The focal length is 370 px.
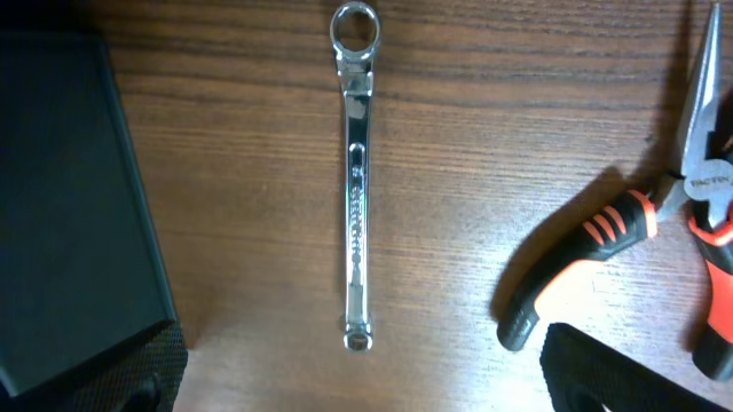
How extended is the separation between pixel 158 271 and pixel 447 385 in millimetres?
173

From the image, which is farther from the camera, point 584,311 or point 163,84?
point 584,311

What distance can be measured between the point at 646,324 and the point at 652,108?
0.358 ft

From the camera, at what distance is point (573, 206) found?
0.160m

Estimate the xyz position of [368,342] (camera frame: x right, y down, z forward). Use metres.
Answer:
(0.003, 0.075, 0.200)

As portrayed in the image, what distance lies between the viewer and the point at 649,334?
184mm

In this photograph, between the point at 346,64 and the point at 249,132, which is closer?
the point at 346,64

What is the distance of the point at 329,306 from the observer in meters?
0.198

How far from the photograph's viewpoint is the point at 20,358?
0.414ft

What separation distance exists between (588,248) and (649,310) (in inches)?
2.50

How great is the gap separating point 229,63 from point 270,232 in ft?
0.260

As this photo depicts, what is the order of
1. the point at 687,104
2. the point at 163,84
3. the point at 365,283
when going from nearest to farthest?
the point at 687,104 < the point at 163,84 < the point at 365,283

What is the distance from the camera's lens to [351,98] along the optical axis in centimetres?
14.8

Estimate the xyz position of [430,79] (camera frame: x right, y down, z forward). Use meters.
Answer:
(0.026, -0.049, 0.145)

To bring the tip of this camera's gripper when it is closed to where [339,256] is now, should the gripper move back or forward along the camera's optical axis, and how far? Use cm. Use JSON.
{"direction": "forward", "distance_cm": 9.0}

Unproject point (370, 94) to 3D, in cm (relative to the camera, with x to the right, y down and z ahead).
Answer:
(0.3, -4.4, 14.7)

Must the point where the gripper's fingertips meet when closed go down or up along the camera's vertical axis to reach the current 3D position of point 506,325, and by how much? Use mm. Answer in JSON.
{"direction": "down", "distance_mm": 23}

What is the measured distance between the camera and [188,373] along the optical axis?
23.7cm

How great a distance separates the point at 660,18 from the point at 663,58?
1.4 cm

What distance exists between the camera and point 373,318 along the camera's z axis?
20.0 centimetres

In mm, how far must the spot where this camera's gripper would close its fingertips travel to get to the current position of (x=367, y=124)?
88

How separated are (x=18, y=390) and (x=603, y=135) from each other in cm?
23.3

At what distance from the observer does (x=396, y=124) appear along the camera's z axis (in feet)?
0.504

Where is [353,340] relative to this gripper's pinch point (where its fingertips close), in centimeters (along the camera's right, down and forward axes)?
(-0.5, 3.9, 10.6)

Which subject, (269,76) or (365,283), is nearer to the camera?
(269,76)

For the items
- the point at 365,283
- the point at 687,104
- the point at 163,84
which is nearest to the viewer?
the point at 687,104

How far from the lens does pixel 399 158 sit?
0.160 m
